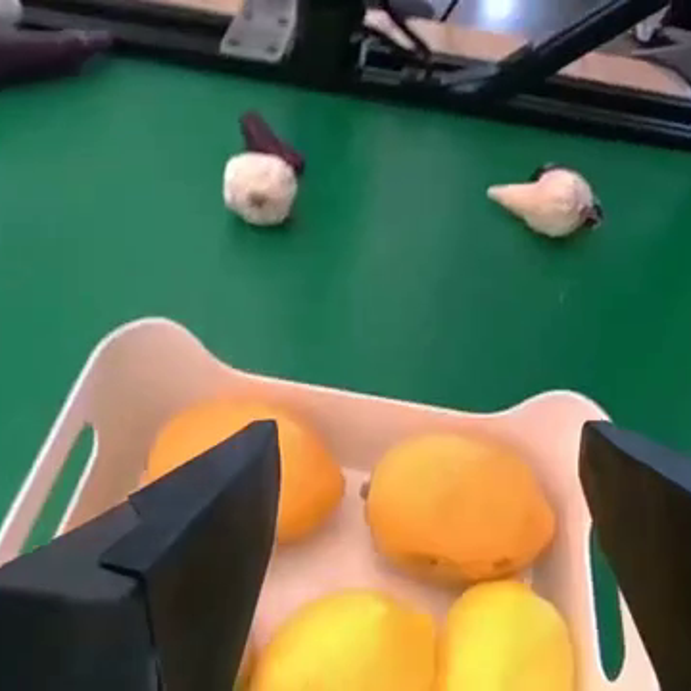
1. Suppose scene points in front of the lens get negative z values. Which object's z is the minimum of the two, the whitish garlic bulb seen at column 262, row 181 or the yellow lemon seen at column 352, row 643?
the whitish garlic bulb
2. Comparing closeness to the camera, which of these claims is accurate: the yellow lemon is nearer or the whitish garlic-like bulb seen at column 551, row 202 is nearer?
the yellow lemon is nearer
3. If the image were flipped so that left becomes right, which side of the whitish garlic-like bulb seen at column 551, row 202 would the yellow lemon be on, left or right?
right
4. Which direction, left or right, would the yellow lemon need to go to end up on the other side of the whitish garlic-like bulb seen at column 551, row 202 as seen by the camera?
right
